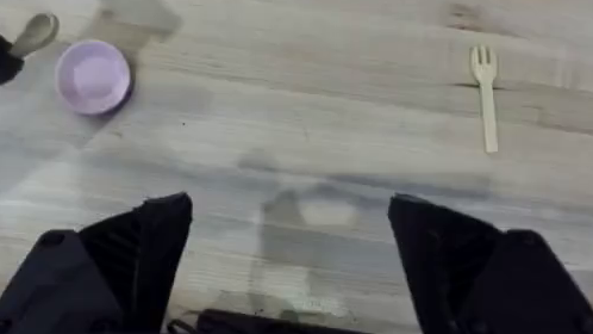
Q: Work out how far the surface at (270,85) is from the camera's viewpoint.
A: Depth: 46.8 centimeters.
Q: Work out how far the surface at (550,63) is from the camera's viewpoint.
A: Depth: 47.0 centimeters.
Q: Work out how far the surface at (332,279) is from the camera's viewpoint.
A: Depth: 46.4 centimeters.
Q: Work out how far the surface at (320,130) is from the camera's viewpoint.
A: Depth: 46.7 centimeters.
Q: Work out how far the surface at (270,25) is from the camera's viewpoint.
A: Depth: 47.0 centimeters.
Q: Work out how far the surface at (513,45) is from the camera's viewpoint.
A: Depth: 47.0 centimeters.
